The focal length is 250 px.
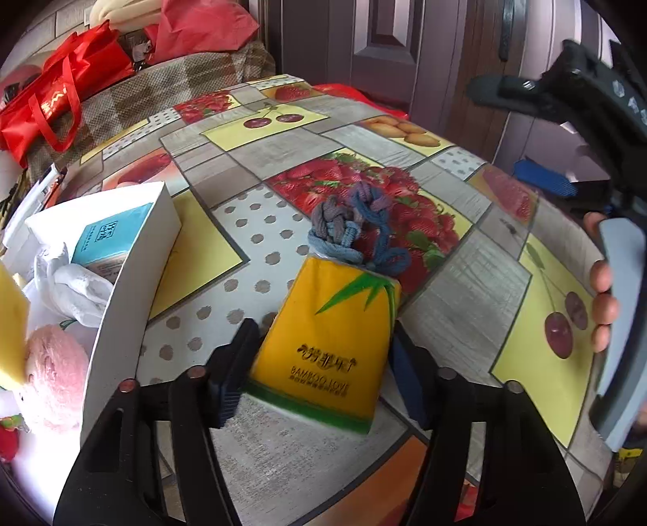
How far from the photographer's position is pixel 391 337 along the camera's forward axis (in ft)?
0.319

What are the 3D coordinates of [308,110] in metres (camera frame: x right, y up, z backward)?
(-0.018, 0.236, -0.328)

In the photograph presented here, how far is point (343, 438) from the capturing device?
9.0cm

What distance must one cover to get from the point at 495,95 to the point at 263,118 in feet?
1.035

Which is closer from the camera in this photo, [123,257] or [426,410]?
[426,410]

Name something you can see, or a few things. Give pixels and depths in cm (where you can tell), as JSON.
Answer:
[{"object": "yellow sponge", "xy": [10, 323]}, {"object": "pink plush toy", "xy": [54, 372]}, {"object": "crumpled white cloth", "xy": [68, 279]}, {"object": "teal-labelled packet", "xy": [107, 238], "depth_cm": 12.0}]

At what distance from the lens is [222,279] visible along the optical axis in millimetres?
142

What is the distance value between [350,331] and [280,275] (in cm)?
6.4

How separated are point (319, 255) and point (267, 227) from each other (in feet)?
0.148

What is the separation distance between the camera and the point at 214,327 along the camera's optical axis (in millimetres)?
122

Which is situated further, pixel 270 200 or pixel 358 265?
pixel 270 200

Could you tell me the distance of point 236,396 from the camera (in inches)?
2.99

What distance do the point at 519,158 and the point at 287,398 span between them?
632 mm

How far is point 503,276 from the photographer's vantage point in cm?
14.8

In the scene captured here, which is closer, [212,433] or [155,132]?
[212,433]

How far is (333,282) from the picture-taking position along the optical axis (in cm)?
10.7

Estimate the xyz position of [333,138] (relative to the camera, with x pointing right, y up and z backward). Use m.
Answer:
(0.014, 0.145, -0.260)

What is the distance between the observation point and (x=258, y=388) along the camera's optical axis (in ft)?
0.269
